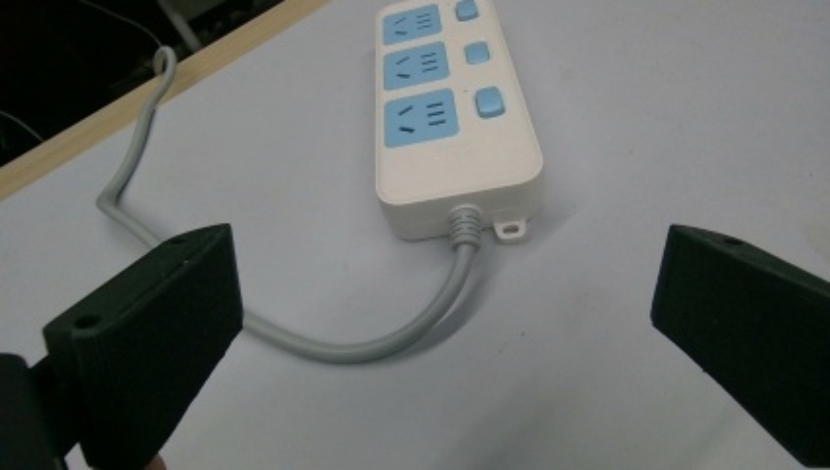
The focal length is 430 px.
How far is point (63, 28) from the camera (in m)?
1.266
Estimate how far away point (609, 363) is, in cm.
14.9
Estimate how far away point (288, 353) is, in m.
0.179
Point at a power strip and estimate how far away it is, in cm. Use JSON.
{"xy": [459, 153], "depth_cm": 18.2}
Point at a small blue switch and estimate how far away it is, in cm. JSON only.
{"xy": [488, 94], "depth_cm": 19.5}
